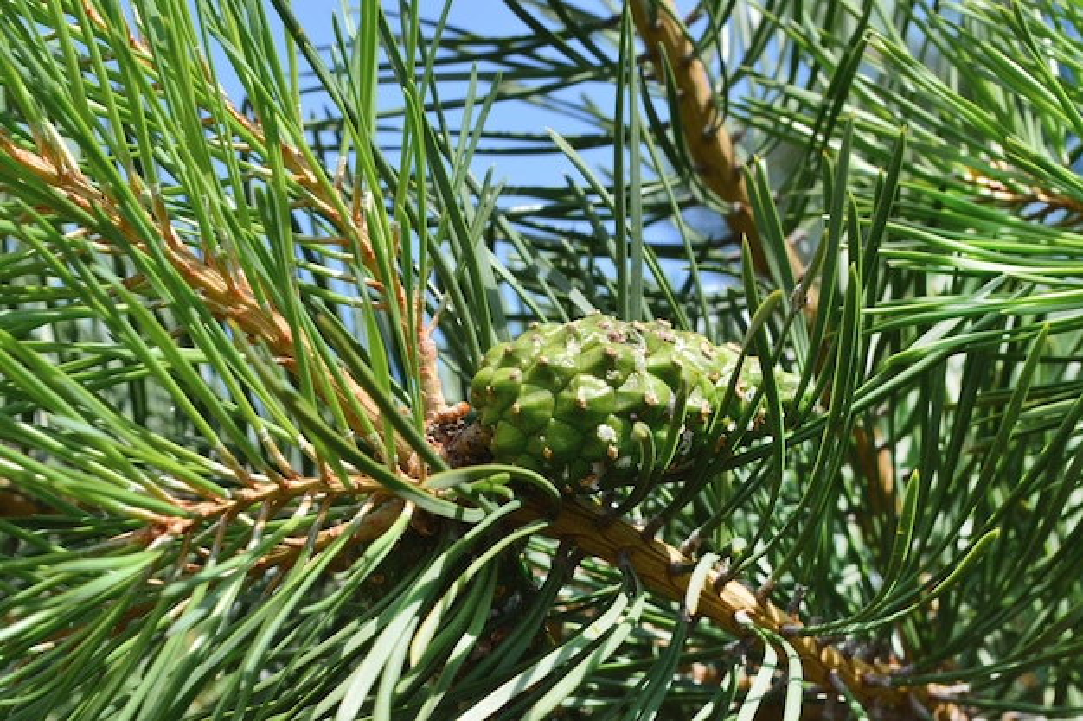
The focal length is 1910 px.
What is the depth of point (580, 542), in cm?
27.7
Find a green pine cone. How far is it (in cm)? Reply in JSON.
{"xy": [609, 398], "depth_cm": 26.0}
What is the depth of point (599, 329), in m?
0.266
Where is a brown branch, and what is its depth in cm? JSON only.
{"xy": [713, 597], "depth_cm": 28.9}
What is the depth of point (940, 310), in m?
0.293
